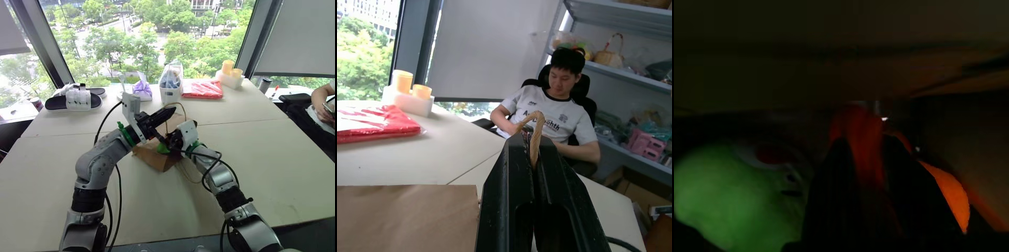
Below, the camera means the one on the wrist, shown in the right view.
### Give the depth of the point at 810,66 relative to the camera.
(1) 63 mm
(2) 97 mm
(1)

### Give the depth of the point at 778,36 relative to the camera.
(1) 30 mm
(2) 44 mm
(2)

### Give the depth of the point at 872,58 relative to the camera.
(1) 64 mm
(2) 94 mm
(1)

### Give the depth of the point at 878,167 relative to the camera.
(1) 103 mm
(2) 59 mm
(1)

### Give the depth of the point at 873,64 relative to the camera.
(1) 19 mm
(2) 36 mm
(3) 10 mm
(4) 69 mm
(4)

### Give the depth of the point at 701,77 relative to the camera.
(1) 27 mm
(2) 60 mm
(2)

